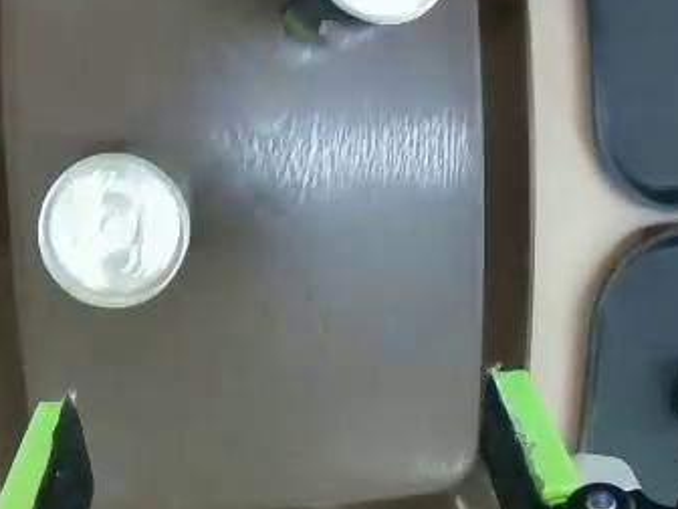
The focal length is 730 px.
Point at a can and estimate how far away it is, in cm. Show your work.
Pixel: (114, 213)
Endpoints: (114, 152), (114, 308)
Size in the image = 308 - 152 = 156 px
Actual size: about 5.4 cm
Depth = focal length * actual size / size in the image = 730 * 5.4 / 156 = 25.3 cm
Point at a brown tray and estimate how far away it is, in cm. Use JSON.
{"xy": [297, 374], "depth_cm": 38.2}
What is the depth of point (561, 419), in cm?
40.3
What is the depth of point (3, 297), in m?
0.359
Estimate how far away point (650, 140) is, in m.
0.386
